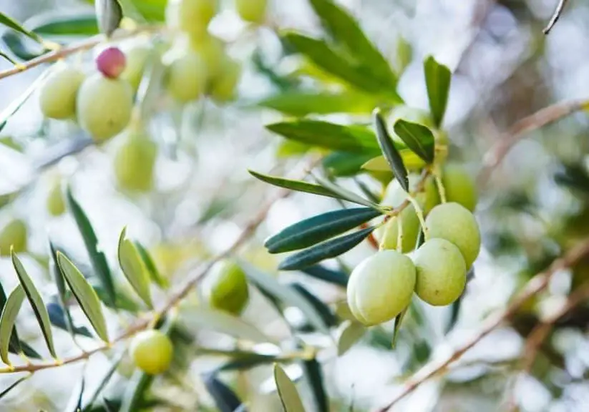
**How wide do my fingers need to spread to hold the small unripe olive at column 381, row 287, in m?**
0.018

**Range to the dark green leaf at column 318, row 229, in m?**
0.349

**What is the real-world size of the narrow green leaf at column 91, row 247 at its longest, in m?**
0.046

**Say which is nearer to the lens: the small unripe olive at column 381, row 287 or the narrow green leaf at column 91, row 247.**
small unripe olive

